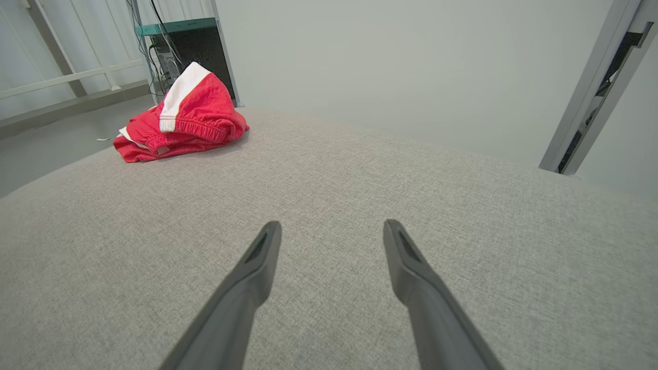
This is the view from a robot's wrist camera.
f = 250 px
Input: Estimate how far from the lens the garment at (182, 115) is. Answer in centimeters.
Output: Around 30.1 centimeters.
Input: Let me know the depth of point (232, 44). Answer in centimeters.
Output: Around 78.9 centimeters.
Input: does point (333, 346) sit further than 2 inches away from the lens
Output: yep
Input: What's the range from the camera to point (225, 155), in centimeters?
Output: It's roughly 32.1 centimeters from the lens.
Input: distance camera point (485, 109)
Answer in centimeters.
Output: About 46.5 centimeters from the camera.
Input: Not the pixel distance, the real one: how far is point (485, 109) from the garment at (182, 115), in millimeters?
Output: Roughly 500 millimeters in a straight line.
